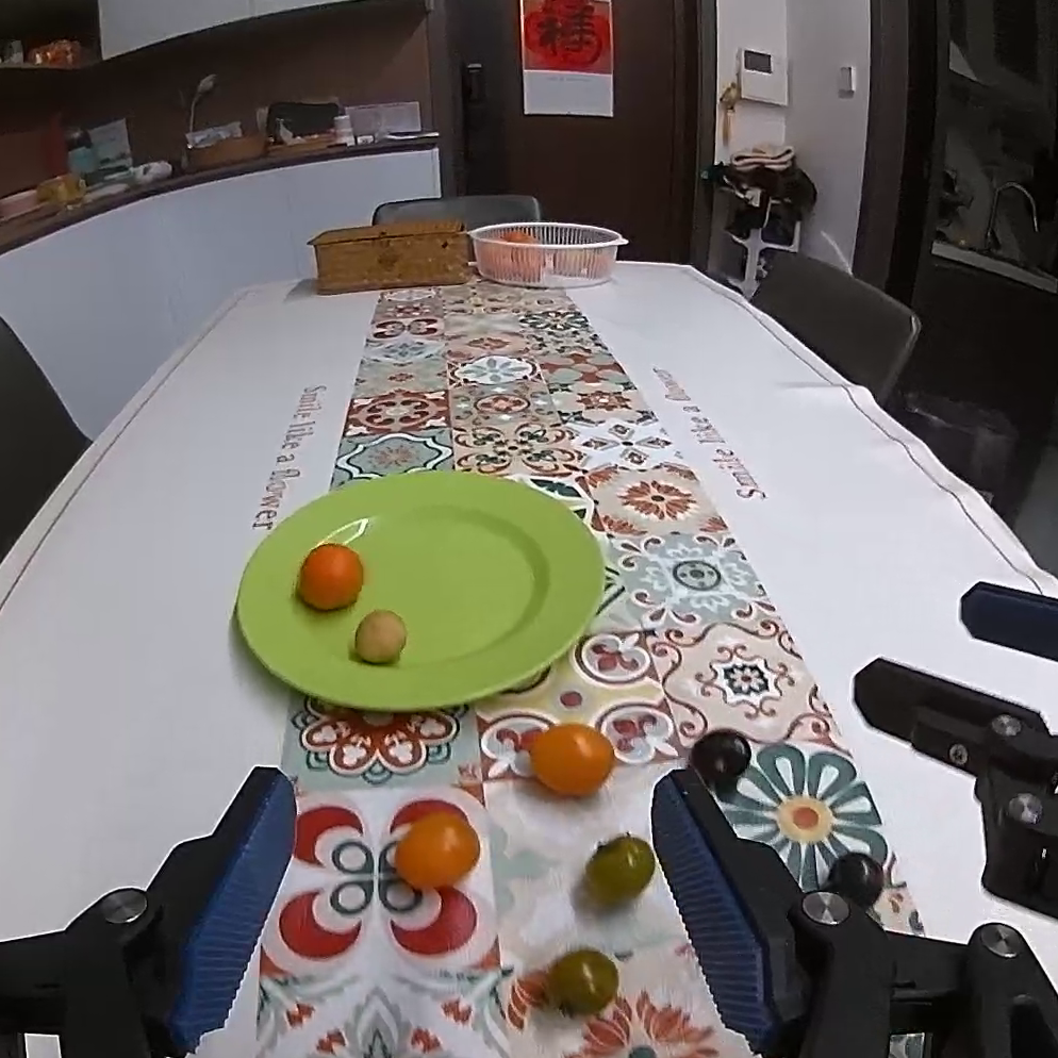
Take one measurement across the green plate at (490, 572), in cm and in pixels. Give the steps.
True size ~ 21.5 cm
Edges: (238, 591), (600, 591)
Apparent size = 600 - 238 = 362 px
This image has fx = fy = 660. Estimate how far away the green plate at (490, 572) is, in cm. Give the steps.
Distance = focal length * true size / apparent size = 660 * 21.5 / 362 = 39.2 cm
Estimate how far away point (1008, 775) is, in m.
0.089
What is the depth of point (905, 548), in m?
0.423
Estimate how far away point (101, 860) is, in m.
0.266
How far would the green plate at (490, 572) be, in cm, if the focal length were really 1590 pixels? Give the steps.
Distance = focal length * true size / apparent size = 1590 * 21.5 / 362 = 94.4 cm
